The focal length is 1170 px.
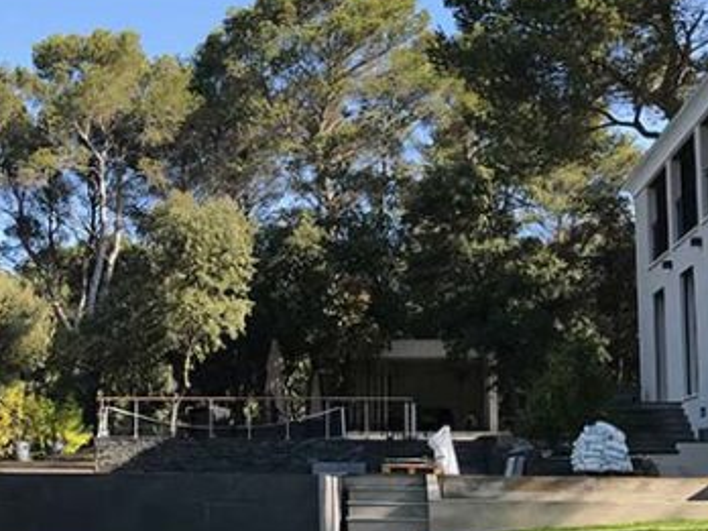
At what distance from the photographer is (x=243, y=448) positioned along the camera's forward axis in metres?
25.3

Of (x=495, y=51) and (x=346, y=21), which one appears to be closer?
(x=495, y=51)

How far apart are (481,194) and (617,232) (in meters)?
3.98

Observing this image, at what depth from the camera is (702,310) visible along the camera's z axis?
2111 centimetres

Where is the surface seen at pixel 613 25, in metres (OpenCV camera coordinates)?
(5.00, -4.66, 24.28)

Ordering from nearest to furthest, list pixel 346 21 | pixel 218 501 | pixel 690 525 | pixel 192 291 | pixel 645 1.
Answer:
pixel 218 501 < pixel 690 525 < pixel 645 1 < pixel 192 291 < pixel 346 21

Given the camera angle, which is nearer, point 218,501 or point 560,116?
point 218,501

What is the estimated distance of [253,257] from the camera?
34.8 metres

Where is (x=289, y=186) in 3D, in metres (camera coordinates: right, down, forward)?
(-2.20, -2.67, 39.86)

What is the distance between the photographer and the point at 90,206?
4113cm

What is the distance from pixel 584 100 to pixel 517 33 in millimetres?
1967

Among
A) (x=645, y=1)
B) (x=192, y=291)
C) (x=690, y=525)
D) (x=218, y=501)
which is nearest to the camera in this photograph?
(x=218, y=501)

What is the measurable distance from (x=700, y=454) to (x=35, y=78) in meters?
28.2

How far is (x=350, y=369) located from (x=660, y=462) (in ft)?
68.9

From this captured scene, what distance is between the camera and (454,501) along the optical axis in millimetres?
12264

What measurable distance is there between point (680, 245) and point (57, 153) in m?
23.1

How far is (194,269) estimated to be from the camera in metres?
31.3

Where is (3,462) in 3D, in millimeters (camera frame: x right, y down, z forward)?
(-7873, 4423, 25276)

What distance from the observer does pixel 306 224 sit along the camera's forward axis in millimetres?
35789

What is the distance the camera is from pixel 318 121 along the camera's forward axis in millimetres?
38768

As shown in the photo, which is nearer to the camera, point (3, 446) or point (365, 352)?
point (3, 446)

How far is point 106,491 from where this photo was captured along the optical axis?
30.1ft

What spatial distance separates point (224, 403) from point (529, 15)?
16.1 m
